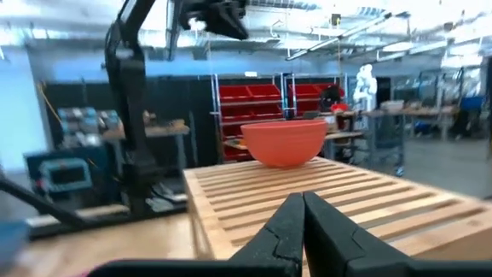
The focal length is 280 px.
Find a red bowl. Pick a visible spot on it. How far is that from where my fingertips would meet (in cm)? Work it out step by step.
Where the fingertips would meet: pixel (303, 202), depth ≈ 10.9 cm
Red bowl: pixel (285, 142), depth ≈ 42.2 cm
Forward = object depth − fingertip depth = 42.2 − 10.9 = 31.3 cm
Right of the fingertips ≈ 0.3 cm
Down from the fingertips ≈ -3.8 cm
Total distance = √(forward² + right² + down²) = √(31.3² + 0.3² + (-3.8)²) = 31.5 cm
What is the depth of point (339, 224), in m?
0.076
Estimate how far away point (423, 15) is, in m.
4.363
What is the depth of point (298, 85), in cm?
366.0
